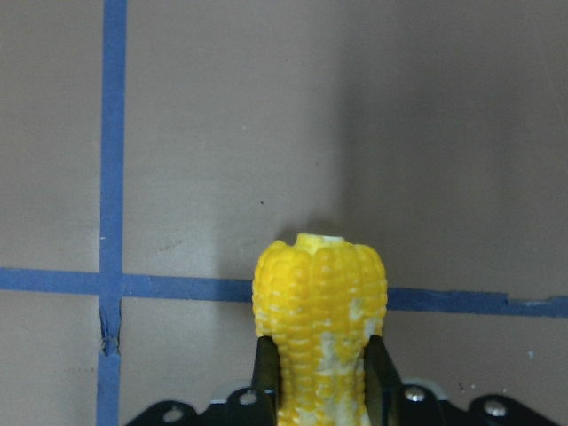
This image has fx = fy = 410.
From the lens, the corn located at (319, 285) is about 0.135 m away.
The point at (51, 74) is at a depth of 0.178 m.
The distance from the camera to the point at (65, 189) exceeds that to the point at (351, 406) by 0.045 m.
